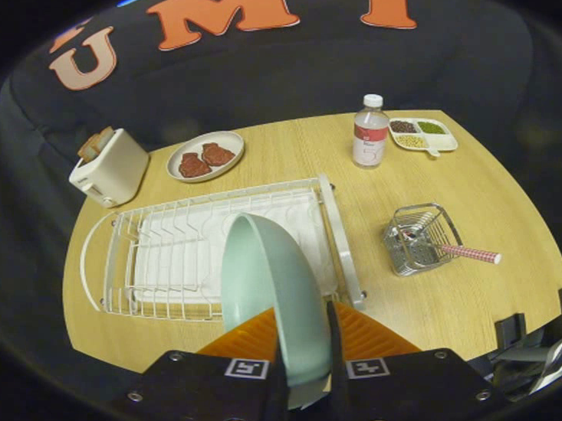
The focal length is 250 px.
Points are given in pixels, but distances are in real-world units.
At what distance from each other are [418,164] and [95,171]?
0.691 meters

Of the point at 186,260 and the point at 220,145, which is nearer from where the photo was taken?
the point at 186,260

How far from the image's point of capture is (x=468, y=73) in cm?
45.5

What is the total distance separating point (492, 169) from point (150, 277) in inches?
30.23

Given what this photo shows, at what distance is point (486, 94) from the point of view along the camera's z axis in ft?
1.620

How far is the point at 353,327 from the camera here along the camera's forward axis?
0.340 feet

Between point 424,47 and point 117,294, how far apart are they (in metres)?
0.951

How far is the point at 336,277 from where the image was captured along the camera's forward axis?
1.156 feet

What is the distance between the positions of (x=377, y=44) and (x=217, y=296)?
0.701 meters

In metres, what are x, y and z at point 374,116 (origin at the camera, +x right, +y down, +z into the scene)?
(0.148, -0.177, 0.362)

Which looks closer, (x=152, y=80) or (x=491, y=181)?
(x=491, y=181)

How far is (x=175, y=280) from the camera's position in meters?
0.400

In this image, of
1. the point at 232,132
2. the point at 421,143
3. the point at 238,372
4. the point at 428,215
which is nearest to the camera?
the point at 238,372

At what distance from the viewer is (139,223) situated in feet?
1.580

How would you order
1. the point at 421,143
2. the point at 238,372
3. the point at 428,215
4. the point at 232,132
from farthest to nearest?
the point at 232,132 > the point at 421,143 > the point at 428,215 > the point at 238,372

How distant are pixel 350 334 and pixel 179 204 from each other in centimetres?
47.1

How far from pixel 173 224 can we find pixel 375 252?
375 millimetres

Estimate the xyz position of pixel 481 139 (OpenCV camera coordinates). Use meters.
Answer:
(0.698, -0.303, 0.649)

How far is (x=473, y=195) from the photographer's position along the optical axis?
391mm

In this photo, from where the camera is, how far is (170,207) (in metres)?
0.498

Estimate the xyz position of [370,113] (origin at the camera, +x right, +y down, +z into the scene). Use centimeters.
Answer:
(14.1, -18.2, 36.1)

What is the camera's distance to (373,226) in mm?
400

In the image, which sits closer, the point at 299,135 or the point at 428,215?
the point at 428,215
